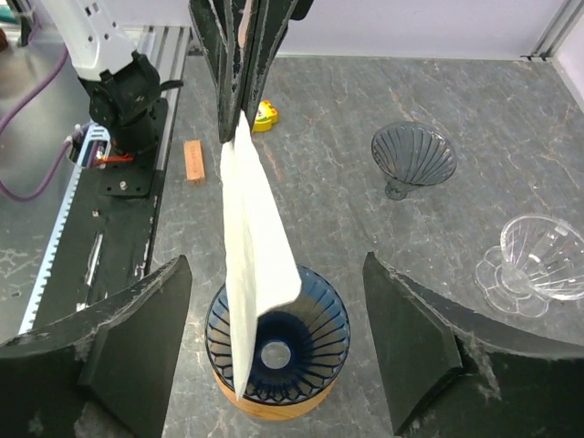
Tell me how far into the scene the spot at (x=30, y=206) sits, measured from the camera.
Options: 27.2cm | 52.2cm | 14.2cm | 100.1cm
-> 52.2cm
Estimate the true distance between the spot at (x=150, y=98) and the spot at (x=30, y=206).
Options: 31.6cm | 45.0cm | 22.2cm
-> 22.2cm
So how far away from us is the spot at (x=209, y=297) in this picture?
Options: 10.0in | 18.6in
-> 18.6in
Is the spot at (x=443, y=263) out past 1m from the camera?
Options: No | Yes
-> No
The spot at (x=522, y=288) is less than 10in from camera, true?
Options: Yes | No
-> No
